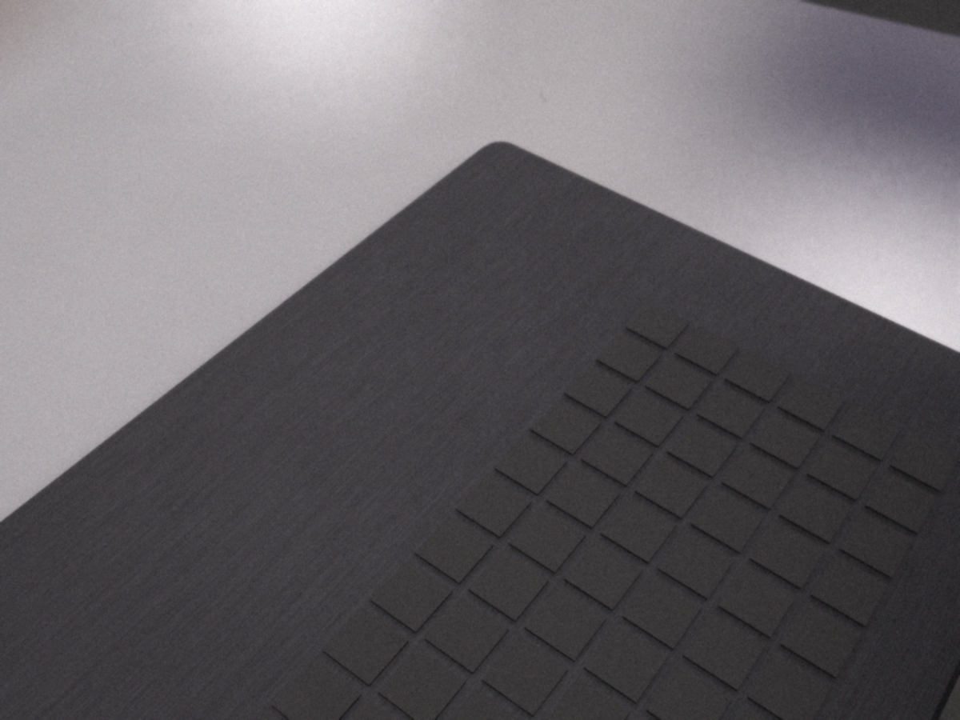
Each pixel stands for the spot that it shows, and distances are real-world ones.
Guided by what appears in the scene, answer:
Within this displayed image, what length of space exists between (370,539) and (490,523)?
0.115ft

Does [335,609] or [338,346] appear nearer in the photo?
[335,609]

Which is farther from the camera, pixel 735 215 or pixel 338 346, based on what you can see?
pixel 735 215

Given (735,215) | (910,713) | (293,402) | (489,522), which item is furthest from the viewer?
(735,215)

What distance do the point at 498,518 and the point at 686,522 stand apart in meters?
0.06

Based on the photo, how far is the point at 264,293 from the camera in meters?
0.39

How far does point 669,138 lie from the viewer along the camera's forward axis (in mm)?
465

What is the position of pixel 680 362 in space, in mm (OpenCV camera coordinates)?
(66, 1, 357)

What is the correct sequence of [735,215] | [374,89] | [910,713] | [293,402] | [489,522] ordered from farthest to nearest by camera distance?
[374,89], [735,215], [293,402], [489,522], [910,713]

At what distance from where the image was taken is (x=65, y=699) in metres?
0.27

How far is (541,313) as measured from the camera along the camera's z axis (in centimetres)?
37.3

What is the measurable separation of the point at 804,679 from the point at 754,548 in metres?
0.04

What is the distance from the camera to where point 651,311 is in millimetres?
373

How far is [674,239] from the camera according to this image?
401mm

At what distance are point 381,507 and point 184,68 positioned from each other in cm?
26.9

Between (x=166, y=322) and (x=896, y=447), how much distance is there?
248 mm

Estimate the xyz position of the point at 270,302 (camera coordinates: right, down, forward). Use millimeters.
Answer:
(-76, -21, 389)

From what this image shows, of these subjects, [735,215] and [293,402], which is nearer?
[293,402]

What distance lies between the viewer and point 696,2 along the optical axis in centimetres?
54.6

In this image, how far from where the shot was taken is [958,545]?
313 mm

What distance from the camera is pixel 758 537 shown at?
0.31 m

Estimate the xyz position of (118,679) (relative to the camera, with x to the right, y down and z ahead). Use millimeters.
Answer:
(-93, 82, 277)

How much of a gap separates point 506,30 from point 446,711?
1.150 ft
